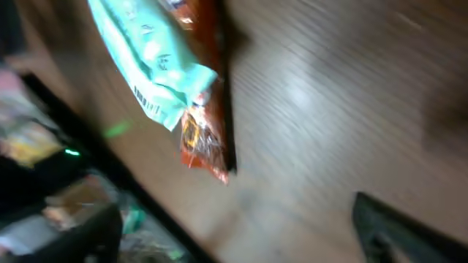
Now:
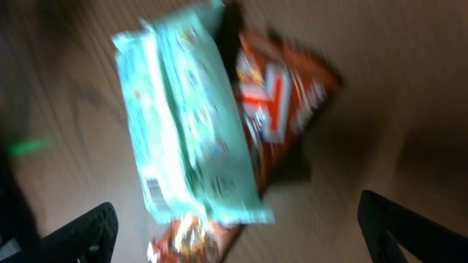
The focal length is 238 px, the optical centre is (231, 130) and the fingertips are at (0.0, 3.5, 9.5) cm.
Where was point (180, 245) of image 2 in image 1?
[189, 141]
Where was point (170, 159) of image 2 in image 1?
[128, 64]
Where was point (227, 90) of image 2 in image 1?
out of view
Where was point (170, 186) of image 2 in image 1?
[141, 87]
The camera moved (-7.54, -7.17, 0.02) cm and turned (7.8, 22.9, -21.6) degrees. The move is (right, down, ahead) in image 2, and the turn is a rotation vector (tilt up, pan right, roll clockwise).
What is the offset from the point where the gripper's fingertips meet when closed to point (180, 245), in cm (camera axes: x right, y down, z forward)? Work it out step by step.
Same point in image 1: (189, 141)
Lens distortion: small
With the camera's turn undone = (189, 141) rotated by (-7.8, -22.9, 21.6) degrees = (70, 139)
Disparity in x = 70 - 180 = -110 px
Pixels from centre = 70 - 231 = -161 px
Depth = (focal length * move right - pixels from centre * move ahead) / disparity = (238 * (-7.54) - (-161) * 0.02) / (-110) = (-1794.52 - (-3.22)) / (-110) = -1791.3 / (-110) = 16.3 cm
Right of the camera = (x - centre x) * depth / focal length = (180 - 231) * 16.3 / 238 = -3.5 cm
Down from the camera = (y - centre y) * depth / focal length = (245 - 130) * 16.3 / 238 = 7.9 cm
Offset = (right, down, depth) - fingertips = (-3.5, 7.9, 16.3) - (0.0, 3.5, 9.5) = (-3.5, 4.4, 6.8) cm
Is that point where the fingertips would close? no
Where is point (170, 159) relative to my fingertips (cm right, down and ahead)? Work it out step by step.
Same point in image 1: (128, 64)
Lens distortion: small
With the camera's turn undone = (128, 64) rotated by (-7.8, -22.9, 21.6) degrees = (32, 23)
Disparity in x = 32 - 170 = -138 px
Pixels from centre = 32 - 231 = -199 px
Depth = (focal length * move right - pixels from centre * move ahead) / disparity = (238 * (-7.54) - (-199) * 0.02) / (-138) = (-1794.52 - (-3.98)) / (-138) = -1790.54 / (-138) = 13.0 cm
Right of the camera = (x - centre x) * depth / focal length = (170 - 231) * 13.0 / 238 = -3.3 cm
Down from the camera = (y - centre y) * depth / focal length = (159 - 130) * 13.0 / 238 = 1.6 cm
Offset = (right, down, depth) - fingertips = (-3.3, 1.6, 13.0) - (0.0, 3.5, 9.5) = (-3.3, -1.9, 3.5) cm
Is that point where the fingertips would close? no
